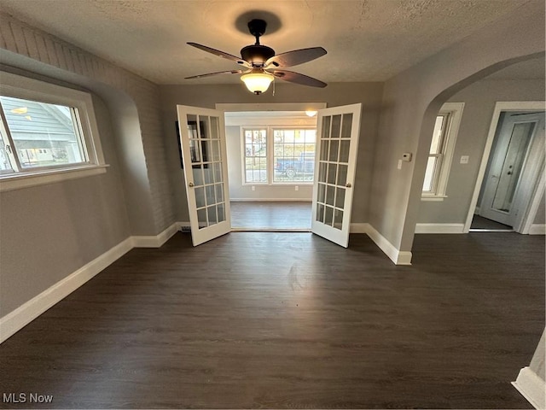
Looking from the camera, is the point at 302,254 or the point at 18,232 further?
the point at 302,254

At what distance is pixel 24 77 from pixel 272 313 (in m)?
2.98

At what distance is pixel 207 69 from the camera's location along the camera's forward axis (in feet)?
8.50

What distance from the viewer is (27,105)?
79.4 inches

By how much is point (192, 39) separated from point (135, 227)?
2630 millimetres

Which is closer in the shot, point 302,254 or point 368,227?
point 302,254

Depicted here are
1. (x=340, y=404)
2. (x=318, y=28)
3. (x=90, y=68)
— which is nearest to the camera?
(x=340, y=404)

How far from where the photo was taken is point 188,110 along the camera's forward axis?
2967mm

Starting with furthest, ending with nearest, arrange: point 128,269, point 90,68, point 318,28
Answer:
point 128,269 → point 90,68 → point 318,28

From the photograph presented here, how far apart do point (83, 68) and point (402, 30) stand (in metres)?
2.79

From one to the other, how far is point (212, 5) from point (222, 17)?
150 millimetres

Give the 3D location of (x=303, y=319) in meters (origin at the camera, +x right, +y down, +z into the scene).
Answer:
(0.27, 1.01, 1.95)

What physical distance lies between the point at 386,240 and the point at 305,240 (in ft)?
3.82

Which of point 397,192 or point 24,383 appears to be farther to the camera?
point 397,192

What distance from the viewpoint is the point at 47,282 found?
2.07 meters

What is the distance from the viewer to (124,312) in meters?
2.04

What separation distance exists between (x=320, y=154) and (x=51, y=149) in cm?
325

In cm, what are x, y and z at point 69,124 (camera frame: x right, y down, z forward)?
(-226, -89, 244)

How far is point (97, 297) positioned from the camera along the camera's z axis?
87.8 inches

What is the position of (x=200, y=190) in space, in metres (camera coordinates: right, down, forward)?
(-1.13, -0.23, 3.46)

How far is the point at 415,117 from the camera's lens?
8.05 feet

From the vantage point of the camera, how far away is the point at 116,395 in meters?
1.36

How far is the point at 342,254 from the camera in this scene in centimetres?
311
